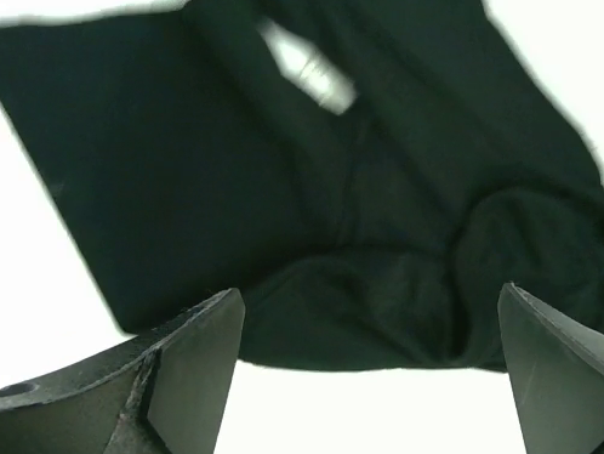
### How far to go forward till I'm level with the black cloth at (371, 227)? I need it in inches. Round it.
6

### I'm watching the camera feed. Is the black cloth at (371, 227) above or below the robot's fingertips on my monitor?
above

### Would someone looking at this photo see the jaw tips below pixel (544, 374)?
no

